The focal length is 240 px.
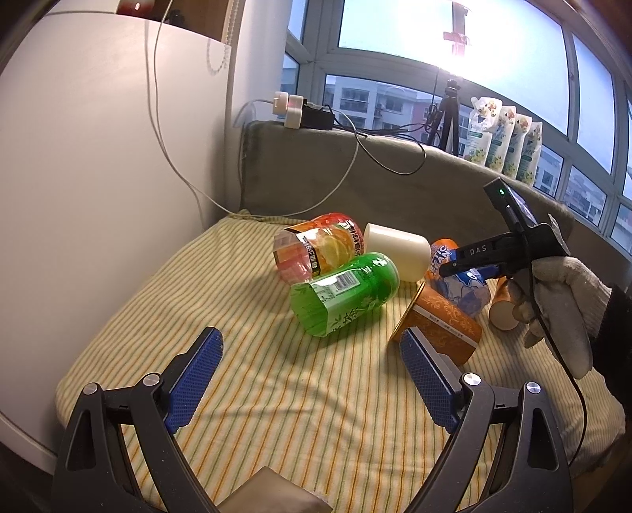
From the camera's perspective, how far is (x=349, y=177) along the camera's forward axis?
0.436 meters

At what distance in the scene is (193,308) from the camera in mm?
250

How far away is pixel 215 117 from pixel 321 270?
38.8cm

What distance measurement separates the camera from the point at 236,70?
38.2cm

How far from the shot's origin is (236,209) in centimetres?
52.5

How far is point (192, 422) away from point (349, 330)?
0.599 ft

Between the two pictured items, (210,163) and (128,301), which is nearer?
(128,301)

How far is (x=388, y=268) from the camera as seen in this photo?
26.3 cm

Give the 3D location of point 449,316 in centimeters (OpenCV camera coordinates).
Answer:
(13.1, 5.1, 20.2)

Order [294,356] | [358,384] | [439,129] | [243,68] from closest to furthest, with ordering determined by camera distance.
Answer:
1. [358,384]
2. [294,356]
3. [243,68]
4. [439,129]

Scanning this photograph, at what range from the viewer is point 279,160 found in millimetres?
452

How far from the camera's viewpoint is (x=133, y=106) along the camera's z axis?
207 mm

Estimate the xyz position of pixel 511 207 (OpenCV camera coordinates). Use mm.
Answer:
(207, -57, 185)

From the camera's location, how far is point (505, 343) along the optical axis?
0.788ft

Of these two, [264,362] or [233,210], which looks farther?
[233,210]

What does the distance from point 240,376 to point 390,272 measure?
7.37 inches

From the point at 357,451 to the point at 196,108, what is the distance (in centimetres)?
52.1

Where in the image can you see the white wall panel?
(99, 178)
